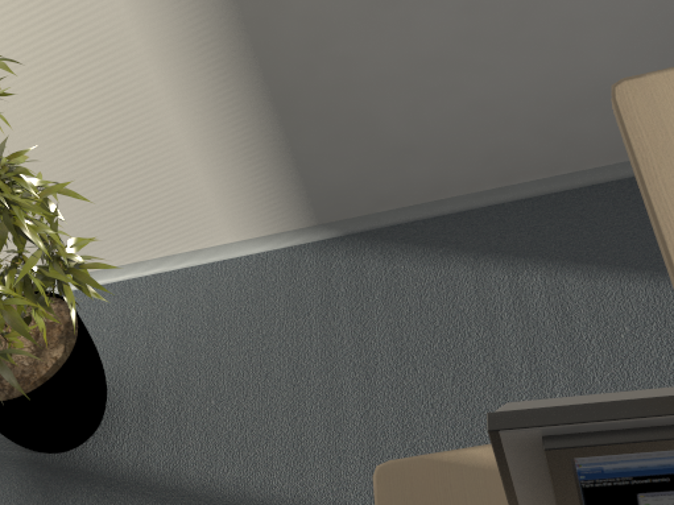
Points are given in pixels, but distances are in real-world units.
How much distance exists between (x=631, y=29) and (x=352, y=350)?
101 cm

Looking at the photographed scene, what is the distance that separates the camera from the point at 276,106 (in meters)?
2.87

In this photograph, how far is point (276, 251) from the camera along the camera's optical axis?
3197 millimetres

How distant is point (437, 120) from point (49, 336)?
1.09 meters

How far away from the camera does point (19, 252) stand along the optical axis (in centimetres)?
256

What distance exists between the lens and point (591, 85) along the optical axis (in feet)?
9.43

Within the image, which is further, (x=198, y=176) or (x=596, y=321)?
(x=198, y=176)

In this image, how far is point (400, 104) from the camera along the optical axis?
289 centimetres

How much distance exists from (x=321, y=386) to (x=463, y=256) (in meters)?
0.51

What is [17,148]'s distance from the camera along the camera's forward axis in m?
2.93

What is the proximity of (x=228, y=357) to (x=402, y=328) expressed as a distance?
0.45m

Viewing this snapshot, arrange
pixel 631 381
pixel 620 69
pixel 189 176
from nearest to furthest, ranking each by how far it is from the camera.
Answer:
pixel 631 381 → pixel 620 69 → pixel 189 176

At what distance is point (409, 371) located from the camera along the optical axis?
2.83 m

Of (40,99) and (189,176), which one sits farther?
(189,176)

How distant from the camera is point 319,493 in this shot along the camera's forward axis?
266cm

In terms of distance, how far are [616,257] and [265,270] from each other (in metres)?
0.91

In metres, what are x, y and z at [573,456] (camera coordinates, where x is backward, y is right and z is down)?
(-1.12, 0.22, 0.19)

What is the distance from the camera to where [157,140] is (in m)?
2.93

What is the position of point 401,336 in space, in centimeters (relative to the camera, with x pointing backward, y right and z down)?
(-290, 16, 20)

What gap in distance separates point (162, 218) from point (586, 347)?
1148mm

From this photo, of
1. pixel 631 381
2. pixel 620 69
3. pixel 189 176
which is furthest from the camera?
pixel 189 176

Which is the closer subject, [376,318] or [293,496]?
[293,496]

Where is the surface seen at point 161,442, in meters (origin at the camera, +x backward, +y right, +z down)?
(-2.86, -0.43, 0.46)
